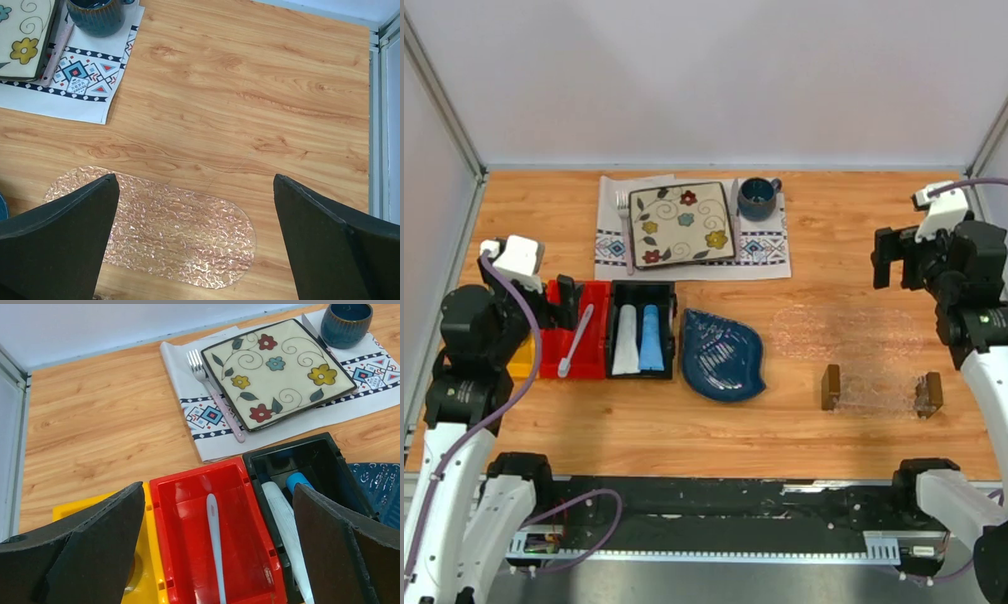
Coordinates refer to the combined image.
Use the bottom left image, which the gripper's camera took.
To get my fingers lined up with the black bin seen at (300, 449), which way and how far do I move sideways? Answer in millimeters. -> Right: 107 millimeters
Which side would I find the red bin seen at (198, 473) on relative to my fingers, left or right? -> Left
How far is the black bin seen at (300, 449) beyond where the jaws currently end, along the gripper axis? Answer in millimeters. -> 153 millimeters
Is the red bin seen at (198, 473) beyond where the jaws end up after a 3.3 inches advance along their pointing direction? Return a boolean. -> True
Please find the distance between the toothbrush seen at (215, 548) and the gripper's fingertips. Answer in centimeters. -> 21.2 centimeters
